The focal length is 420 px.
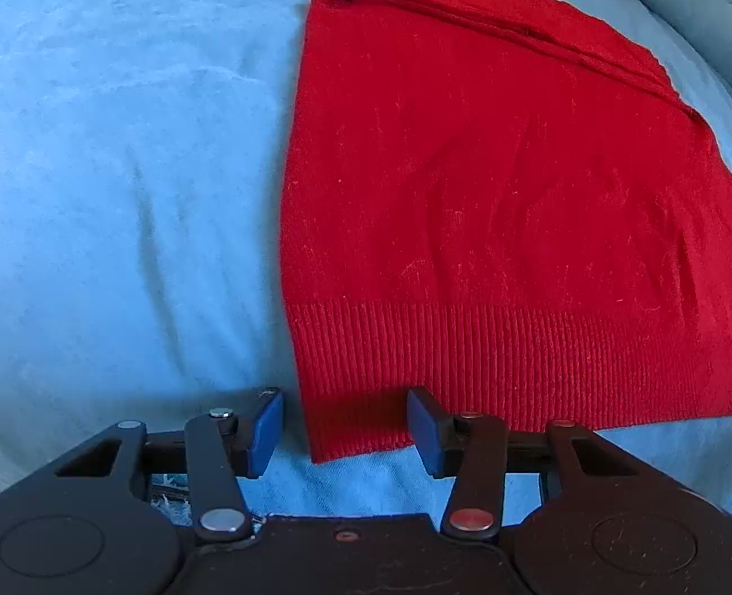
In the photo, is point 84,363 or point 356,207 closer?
point 84,363

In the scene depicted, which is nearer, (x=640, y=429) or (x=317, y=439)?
(x=317, y=439)

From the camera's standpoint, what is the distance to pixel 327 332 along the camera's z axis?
0.515 ft

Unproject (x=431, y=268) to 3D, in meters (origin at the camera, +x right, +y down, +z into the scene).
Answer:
(0.028, -0.012, 0.179)

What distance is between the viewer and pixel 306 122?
0.208 metres

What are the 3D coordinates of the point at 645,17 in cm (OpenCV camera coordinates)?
(60.4, -59.9, 60.1)

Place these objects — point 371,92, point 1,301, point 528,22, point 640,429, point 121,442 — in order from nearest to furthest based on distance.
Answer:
point 121,442
point 1,301
point 640,429
point 371,92
point 528,22

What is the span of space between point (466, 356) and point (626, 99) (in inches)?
13.36

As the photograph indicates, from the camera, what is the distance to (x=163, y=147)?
7.19 inches

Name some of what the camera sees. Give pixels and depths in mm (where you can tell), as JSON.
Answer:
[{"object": "long blue bolster", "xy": [691, 12]}, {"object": "red knitted garment", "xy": [493, 182], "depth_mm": 213}, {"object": "blue bed sheet", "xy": [97, 165], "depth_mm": 171}]

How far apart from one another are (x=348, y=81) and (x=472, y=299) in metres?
0.152

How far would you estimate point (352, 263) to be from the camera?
171 mm

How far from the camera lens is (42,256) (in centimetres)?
14.8

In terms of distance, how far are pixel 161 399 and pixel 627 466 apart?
148 mm

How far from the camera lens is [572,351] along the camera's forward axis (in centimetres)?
17.5

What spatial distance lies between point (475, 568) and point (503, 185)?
0.653 ft

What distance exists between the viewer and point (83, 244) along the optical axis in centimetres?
15.4

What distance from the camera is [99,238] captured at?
0.513 feet
